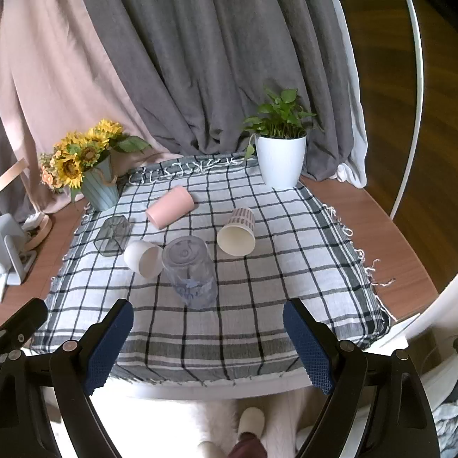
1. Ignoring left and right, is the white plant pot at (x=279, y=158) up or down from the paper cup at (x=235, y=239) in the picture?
Up.
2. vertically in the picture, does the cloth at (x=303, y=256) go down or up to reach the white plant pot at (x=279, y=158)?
Up.
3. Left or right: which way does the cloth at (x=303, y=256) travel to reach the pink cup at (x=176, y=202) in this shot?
Left.
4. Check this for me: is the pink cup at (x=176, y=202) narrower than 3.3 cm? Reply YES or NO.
NO.
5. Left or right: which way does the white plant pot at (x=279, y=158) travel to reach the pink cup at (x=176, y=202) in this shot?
Left.
